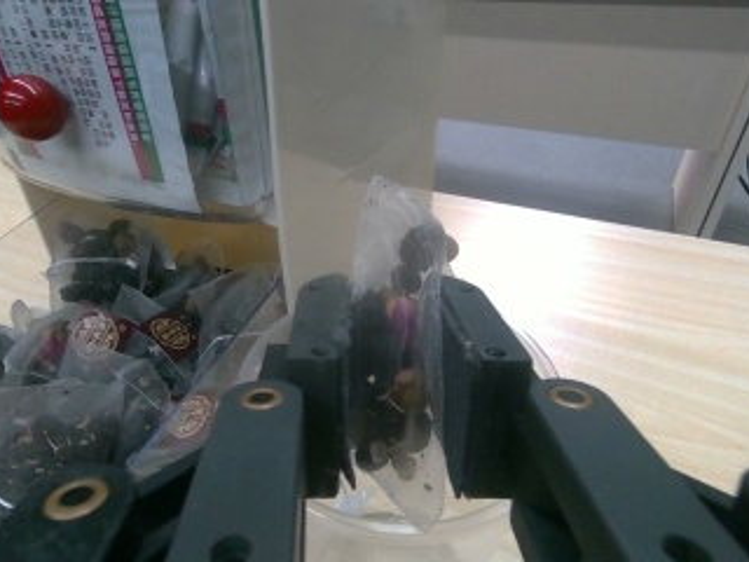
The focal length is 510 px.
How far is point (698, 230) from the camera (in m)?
1.290
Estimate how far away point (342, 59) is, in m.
0.151
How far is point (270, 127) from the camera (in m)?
0.130
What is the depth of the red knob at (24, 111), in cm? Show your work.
Real size ≈ 1.6 cm
Edge pixels: (8, 128), (51, 85)
Size in the image = √((51 − 8)² + (128 − 85)²) = 61 px
Depth = focal length × real size / size in the image = 510 × 1.6 / 61 = 13.4 cm
